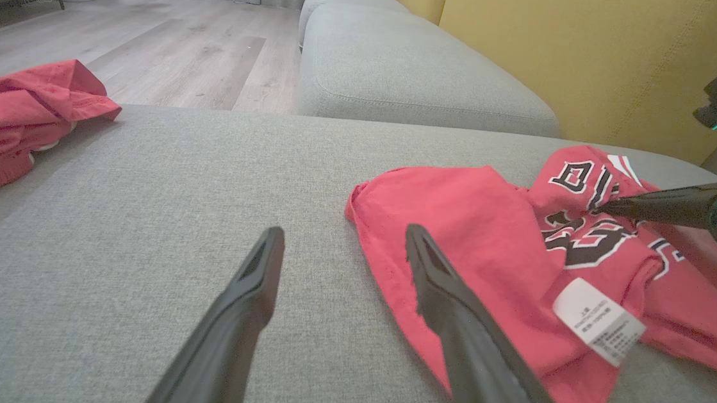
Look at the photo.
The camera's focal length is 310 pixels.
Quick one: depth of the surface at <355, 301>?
Approx. 19.1 cm.
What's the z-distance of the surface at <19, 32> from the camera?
Approx. 163.0 cm.
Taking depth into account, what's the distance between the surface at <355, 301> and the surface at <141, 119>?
Approx. 32.2 cm.
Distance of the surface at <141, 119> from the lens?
Approx. 33.7 cm.
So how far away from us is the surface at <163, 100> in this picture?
Approx. 118.6 cm.
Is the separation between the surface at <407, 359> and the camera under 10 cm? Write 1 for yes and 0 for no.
0
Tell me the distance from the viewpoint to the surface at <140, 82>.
Approx. 128.9 cm.
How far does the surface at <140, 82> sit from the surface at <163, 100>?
Approx. 22.9 cm.
